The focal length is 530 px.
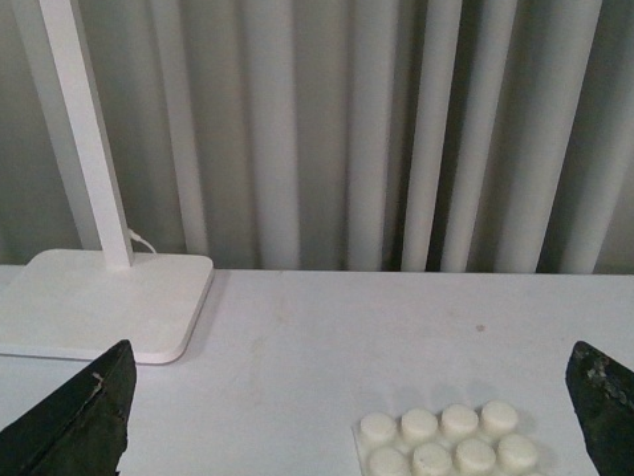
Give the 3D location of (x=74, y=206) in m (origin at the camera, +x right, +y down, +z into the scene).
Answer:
(-0.278, -0.037, 0.594)

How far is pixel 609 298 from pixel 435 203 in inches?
8.11

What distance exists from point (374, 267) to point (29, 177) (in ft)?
1.387

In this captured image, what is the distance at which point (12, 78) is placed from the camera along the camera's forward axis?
54.7cm

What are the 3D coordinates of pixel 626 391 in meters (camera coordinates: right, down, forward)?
(0.050, 0.025, 0.086)

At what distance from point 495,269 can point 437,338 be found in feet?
0.555

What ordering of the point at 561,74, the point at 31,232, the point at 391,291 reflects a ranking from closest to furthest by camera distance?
the point at 561,74
the point at 391,291
the point at 31,232

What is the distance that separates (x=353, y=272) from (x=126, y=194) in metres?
0.283

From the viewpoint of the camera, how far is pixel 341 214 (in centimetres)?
62.8

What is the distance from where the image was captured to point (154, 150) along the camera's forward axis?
0.591 m

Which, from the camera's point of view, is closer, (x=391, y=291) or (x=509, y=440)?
(x=509, y=440)

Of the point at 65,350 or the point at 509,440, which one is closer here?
the point at 509,440

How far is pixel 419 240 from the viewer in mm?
609

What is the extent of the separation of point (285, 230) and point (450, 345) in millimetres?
223

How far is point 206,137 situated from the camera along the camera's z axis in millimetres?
575

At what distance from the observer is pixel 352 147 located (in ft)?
1.879

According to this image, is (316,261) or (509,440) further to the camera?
(316,261)

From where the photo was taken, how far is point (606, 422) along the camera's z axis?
0.295 ft

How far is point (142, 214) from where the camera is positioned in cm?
63.1

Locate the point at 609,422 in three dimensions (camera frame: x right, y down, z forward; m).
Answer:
(0.049, 0.031, 0.089)

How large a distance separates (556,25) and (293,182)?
0.957 ft

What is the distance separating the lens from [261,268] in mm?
656

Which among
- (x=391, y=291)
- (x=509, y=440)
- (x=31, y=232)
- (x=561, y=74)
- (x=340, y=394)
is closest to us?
(x=509, y=440)
